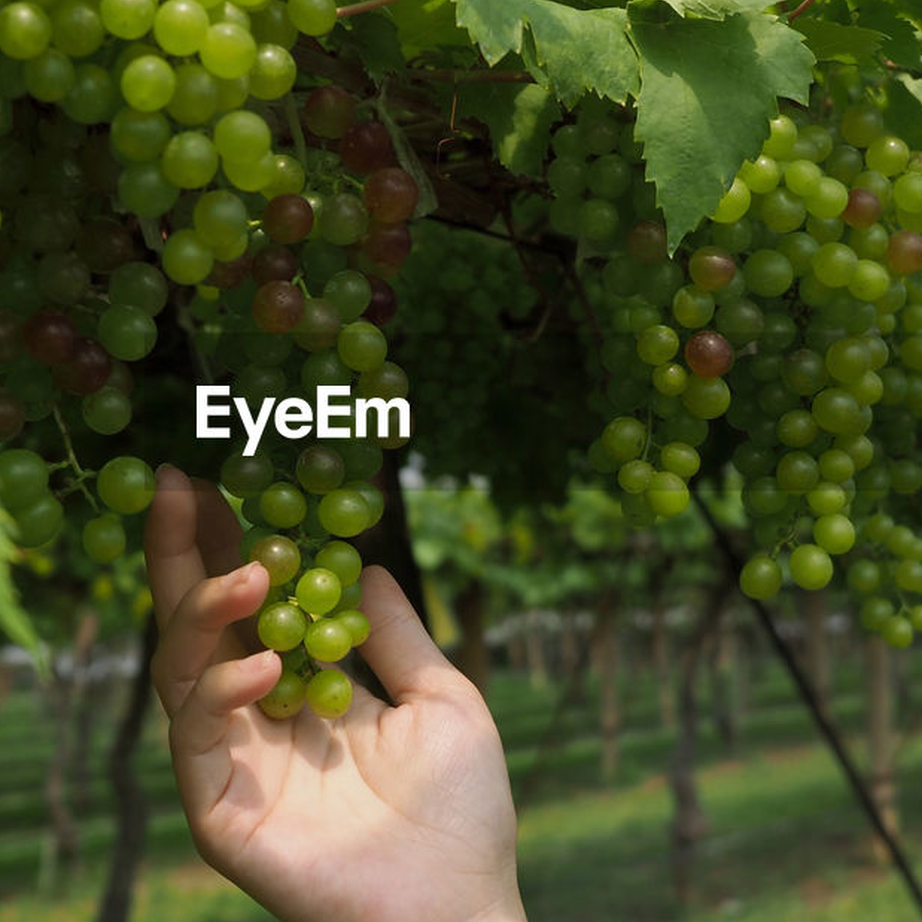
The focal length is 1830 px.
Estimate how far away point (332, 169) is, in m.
0.77
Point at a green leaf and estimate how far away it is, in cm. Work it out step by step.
Pixel: (697, 102)
Edges: (669, 245), (749, 15)
Apparent size = sqrt((749 - 669)**2 + (245 - 15)**2) = 244 px
True size ~ 10.2 cm
Depth = focal length * true size / apparent size = 1830 * 10.2 / 244 = 76.5 cm
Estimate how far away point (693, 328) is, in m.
0.87
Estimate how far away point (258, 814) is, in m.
0.83
